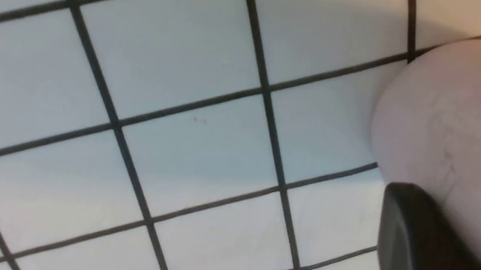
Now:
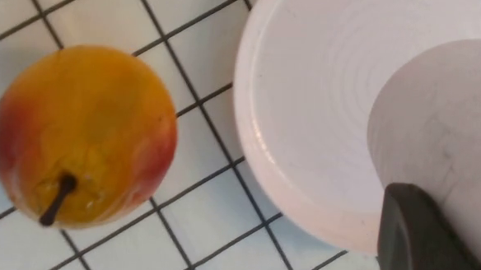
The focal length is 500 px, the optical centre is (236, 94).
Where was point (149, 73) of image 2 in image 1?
out of view
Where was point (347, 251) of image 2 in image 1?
out of view
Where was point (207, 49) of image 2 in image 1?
out of view
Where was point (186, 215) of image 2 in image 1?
out of view
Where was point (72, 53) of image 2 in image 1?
out of view
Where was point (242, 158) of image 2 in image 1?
out of view
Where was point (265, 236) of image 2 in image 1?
out of view
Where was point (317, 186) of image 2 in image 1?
out of view
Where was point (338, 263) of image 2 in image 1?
out of view
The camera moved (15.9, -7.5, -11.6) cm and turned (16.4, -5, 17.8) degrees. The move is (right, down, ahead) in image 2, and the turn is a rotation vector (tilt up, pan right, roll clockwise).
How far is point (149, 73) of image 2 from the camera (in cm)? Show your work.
Match in image 1: out of view, so can't triangulate
Estimated depth ≈ 23.2 cm
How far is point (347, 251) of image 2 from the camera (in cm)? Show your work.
Match in image 1: out of view, so can't triangulate
Estimated depth ≈ 30.2 cm
